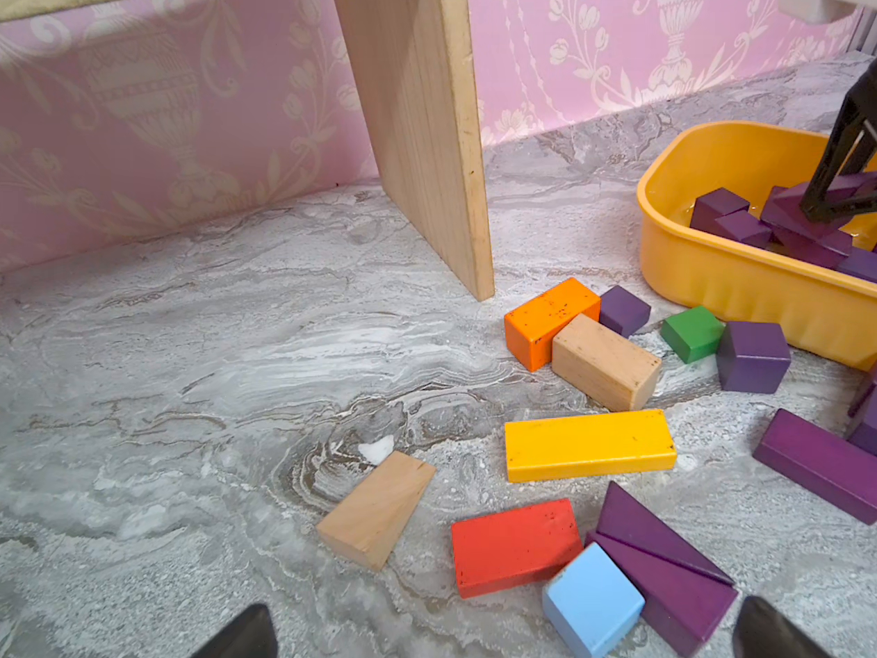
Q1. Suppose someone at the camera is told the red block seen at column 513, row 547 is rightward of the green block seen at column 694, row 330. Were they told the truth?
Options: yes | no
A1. no

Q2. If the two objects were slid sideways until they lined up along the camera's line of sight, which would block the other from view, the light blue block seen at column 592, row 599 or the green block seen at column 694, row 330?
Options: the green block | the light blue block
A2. the light blue block

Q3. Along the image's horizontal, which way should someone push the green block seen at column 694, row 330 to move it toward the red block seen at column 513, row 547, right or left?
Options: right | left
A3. left

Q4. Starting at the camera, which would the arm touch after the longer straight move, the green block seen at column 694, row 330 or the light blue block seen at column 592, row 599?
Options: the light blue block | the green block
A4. the green block

